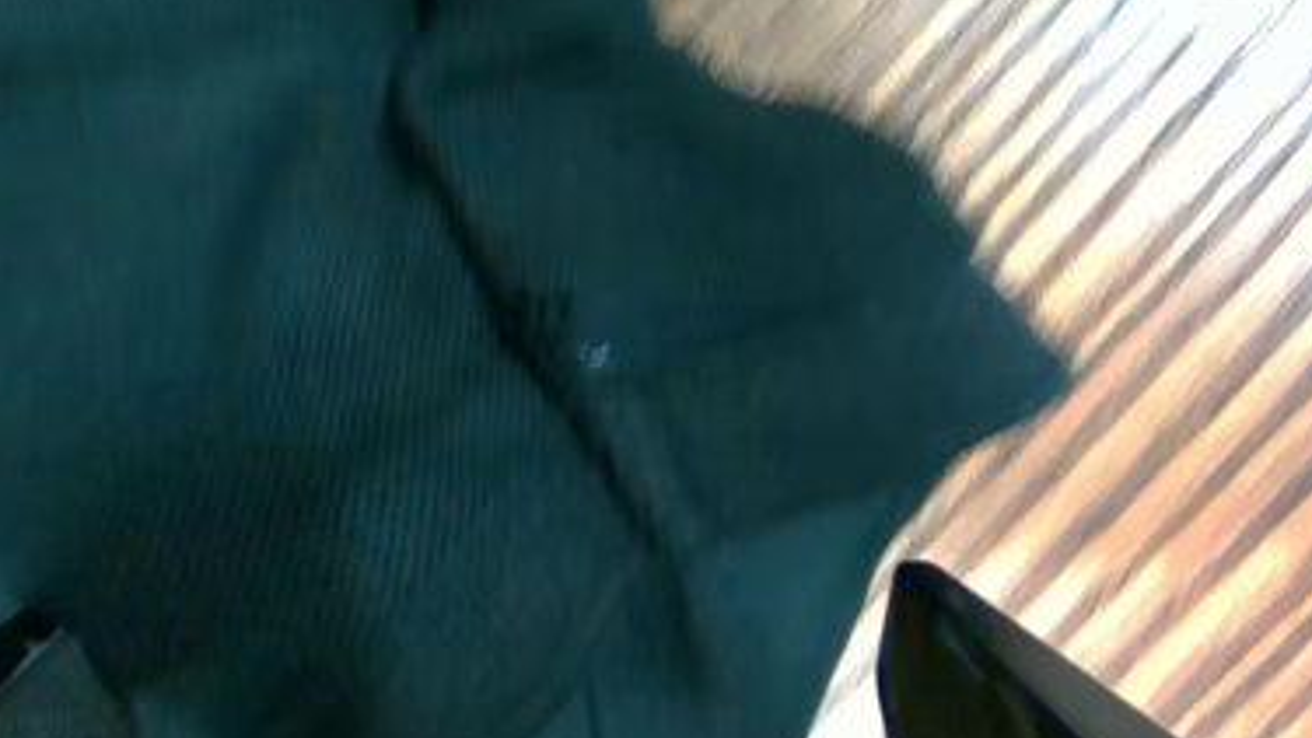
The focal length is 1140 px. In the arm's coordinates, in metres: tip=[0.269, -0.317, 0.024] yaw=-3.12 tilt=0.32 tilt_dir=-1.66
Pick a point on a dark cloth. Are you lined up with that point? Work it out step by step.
Dark cloth: pixel (96, 225)
Going straight down, the gripper lands at: (509, 546)
Gap right in the picture ≈ -0.039 m
Gap up in the picture ≈ 0.030 m
Picture right, in the arm's axes = (cos(yaw), sin(yaw)) = (cos(-3.12), sin(-3.12)) = (-1.000, -0.022)
Picture up, in the arm's axes = (-sin(yaw), cos(yaw)) = (0.022, -1.000)
Move = gap right × picture right + gap up × picture up = -0.039 × (-1.000, -0.022) + 0.030 × (0.022, -1.000) = (0.040, -0.029) m
Goal = tip + move = (0.269, -0.317) + (0.040, -0.029) = (0.309, -0.346) m
Distance to move = √(0.040² + (-0.029)²) = 0.049 m
Lined up (within 0.02 m)? 0.049 ≥ 0.02, so no
